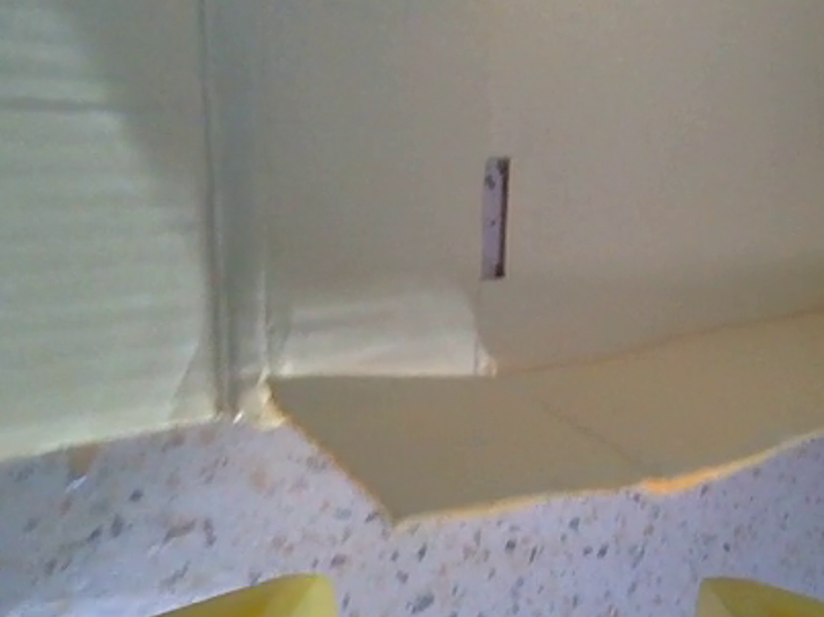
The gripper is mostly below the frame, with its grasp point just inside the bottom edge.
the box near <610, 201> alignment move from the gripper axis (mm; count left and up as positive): -18, 25
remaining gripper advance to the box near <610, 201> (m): 0.078
